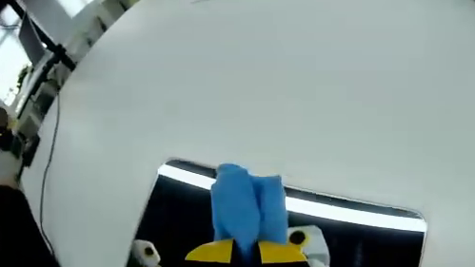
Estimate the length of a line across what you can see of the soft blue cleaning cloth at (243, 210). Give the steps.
Real size ≈ 4.3 cm
Opposite edges: (212, 210), (286, 210)
Size in the image = 286 − 212 = 74 px
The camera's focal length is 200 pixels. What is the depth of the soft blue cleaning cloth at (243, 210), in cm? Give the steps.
Distance from the camera = focal length × real size / size in the image = 200 × 4.3 / 74 = 11.6 cm
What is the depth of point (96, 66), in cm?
39.1
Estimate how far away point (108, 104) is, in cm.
27.3
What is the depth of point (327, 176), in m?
0.136
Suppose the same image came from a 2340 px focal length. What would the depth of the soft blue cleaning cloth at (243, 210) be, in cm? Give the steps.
Distance from the camera = focal length × real size / size in the image = 2340 × 4.3 / 74 = 136.0 cm
